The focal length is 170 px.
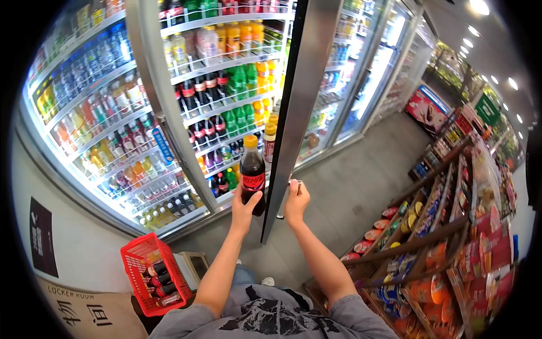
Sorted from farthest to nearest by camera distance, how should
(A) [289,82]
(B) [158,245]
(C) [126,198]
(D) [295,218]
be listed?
(C) [126,198]
(B) [158,245]
(D) [295,218]
(A) [289,82]

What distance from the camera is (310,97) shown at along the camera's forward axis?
230 millimetres

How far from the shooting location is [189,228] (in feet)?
4.338

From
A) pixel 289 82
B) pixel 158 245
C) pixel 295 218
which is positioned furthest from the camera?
pixel 158 245

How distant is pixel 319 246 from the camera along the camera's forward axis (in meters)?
0.421

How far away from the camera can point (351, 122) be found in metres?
2.196

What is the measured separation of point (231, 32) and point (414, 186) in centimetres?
292.4

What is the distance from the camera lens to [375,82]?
175.8 cm

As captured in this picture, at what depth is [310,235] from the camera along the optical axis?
43.5cm

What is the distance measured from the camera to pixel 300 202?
454 millimetres

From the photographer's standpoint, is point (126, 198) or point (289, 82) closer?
point (289, 82)

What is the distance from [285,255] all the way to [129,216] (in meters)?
1.291

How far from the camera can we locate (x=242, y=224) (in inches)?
16.31

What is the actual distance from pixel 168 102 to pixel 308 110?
582mm

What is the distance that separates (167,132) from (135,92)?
29.4 cm

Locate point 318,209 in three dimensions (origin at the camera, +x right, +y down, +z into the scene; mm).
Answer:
(439, 444, 1721)

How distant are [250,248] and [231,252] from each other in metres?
1.271

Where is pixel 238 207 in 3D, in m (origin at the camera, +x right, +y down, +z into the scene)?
(-0.094, 0.102, 0.421)

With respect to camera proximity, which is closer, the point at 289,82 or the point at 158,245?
the point at 289,82

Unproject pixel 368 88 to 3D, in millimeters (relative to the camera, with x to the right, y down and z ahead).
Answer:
(1186, -988, 1841)

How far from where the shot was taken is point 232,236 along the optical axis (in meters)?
0.403

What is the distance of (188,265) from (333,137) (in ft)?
5.810
